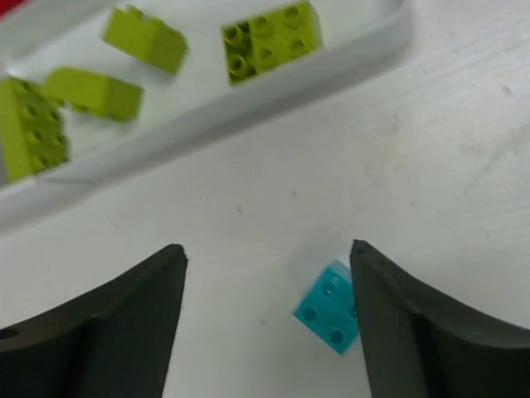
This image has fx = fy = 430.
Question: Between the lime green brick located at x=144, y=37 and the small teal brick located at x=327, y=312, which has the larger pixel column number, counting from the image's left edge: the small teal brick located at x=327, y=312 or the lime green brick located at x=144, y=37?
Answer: the small teal brick

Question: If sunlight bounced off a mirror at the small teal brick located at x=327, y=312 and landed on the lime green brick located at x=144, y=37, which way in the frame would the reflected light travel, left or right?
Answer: left

